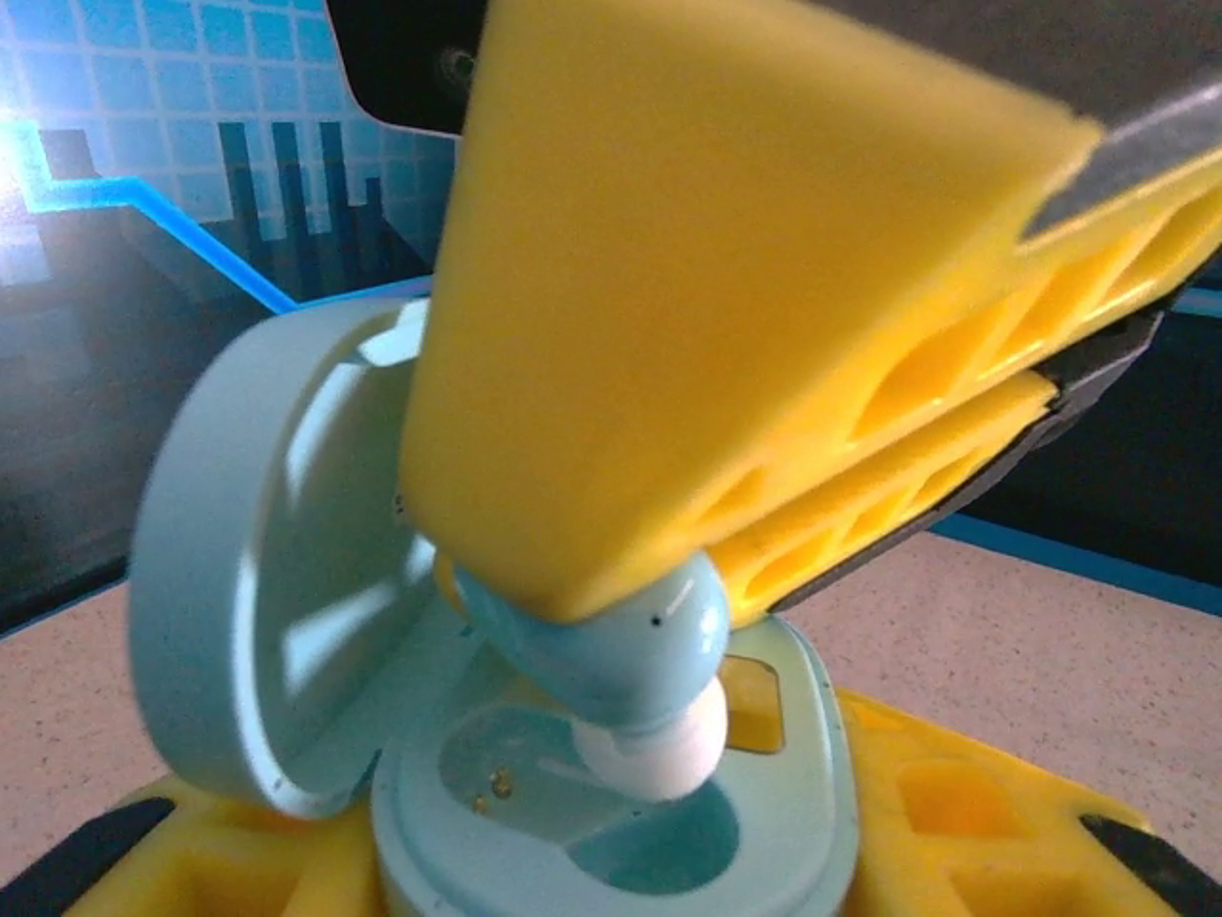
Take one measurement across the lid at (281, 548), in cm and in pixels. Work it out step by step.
Real size ≈ 3.4 cm
Edge pixels: (281, 318), (281, 810)
Size in the image = 810 - 318 = 492 px
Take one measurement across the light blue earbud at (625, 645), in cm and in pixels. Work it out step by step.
Real size ≈ 1.5 cm
Edge pixels: (505, 654), (726, 638)
Size in the image = sqrt((726 - 505)^2 + (654 - 638)^2) = 222 px
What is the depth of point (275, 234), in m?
0.583
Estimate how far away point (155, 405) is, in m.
0.536
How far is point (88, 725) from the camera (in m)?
0.403
